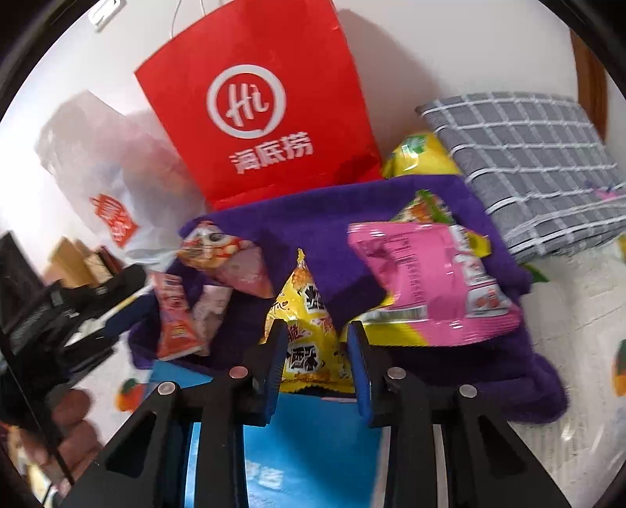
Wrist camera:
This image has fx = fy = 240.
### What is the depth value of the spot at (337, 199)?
approx. 25.0 centimeters

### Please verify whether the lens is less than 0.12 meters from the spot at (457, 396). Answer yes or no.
yes

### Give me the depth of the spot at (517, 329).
approx. 10.0 centimeters

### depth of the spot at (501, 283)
approx. 12.1 centimeters

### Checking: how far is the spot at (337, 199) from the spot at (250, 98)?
approx. 14.1 centimeters

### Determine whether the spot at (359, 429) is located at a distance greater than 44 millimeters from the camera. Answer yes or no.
yes

